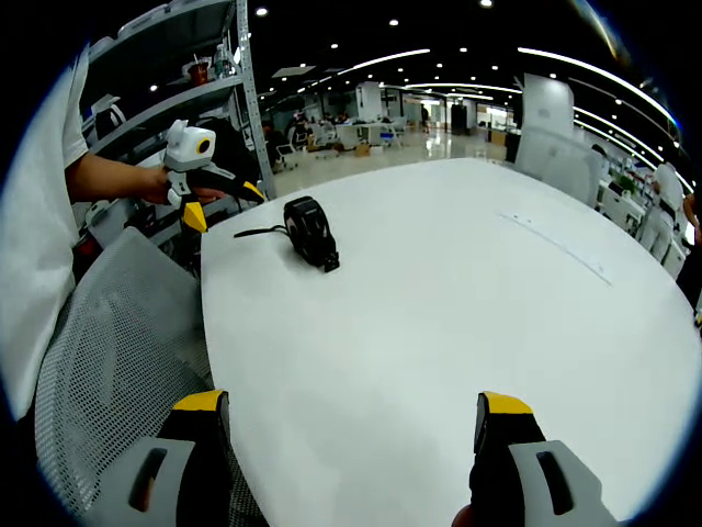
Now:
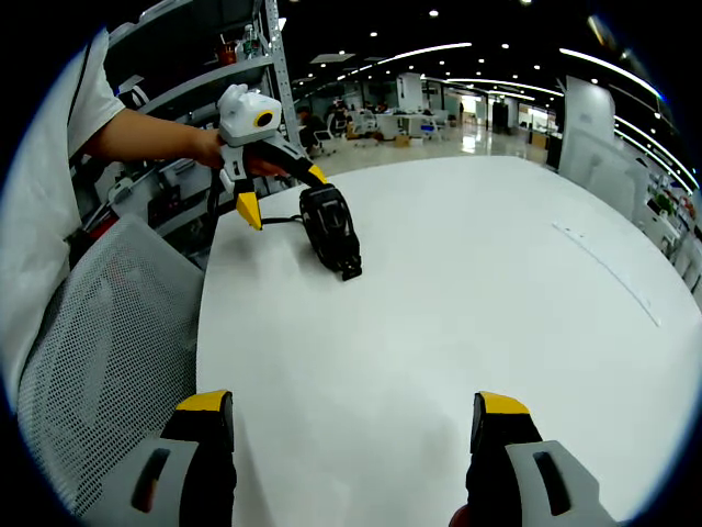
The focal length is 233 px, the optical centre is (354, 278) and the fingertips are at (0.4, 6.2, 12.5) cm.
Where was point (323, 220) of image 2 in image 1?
[306, 225]
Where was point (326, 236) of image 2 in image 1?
[309, 238]
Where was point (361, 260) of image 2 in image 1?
[338, 255]
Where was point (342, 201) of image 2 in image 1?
[320, 209]
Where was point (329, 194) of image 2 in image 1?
[309, 204]
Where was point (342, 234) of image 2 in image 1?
[321, 236]
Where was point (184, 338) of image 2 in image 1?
[188, 337]
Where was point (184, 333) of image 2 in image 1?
[187, 333]
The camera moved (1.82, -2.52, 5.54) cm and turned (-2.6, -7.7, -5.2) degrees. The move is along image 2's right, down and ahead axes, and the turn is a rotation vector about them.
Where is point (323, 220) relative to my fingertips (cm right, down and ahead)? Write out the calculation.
Match in image 1: (306, 225)
Lens distortion: small
Corrected for the turn = (306, 225) rotated by (2.6, 7.7, 5.2) degrees = (343, 212)
Shift in x = 343 - 323 = 20 px
Pixels from centre = 343 - 354 = -11 px
Depth = (focal length · move right - pixels from centre · move ahead) / shift = (233 · 1.82 - (-11) · 5.54) / 20 = (424.06 - (-60.94)) / 20 = 485 / 20 = 24.2 cm
Right of the camera ≈ -3.4 cm
Down from the camera ≈ -6.2 cm
Offset = (right, down, depth) - fingertips = (-3.4, -6.2, 24.2) - (0.4, 6.2, 12.5) = (-3.8, -12.4, 11.7) cm
Between the fingers? no
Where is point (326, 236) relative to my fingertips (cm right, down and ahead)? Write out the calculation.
Match in image 1: (309, 238)
Lens distortion: small
Corrected for the turn = (309, 238) rotated by (2.6, 7.7, 5.2) degrees = (345, 225)
Shift in x = 345 - 326 = 19 px
Pixels from centre = 345 - 354 = -9 px
Depth = (focal length · move right - pixels from centre · move ahead) / shift = (233 · 1.82 - (-9) · 5.54) / 19 = (424.06 - (-49.86)) / 19 = 473.92 / 19 = 24.9 cm
Right of the camera = (x - centre x) · depth / focal length = (326 - 354) · 24.9 / 233 = -3.0 cm
Down from the camera = (y - centre y) · depth / focal length = (236 - 278) · 24.9 / 233 = -4.5 cm
Offset = (right, down, depth) - fingertips = (-3.0, -4.5, 24.9) - (0.4, 6.2, 12.5) = (-3.4, -10.7, 12.4) cm
Between the fingers? no
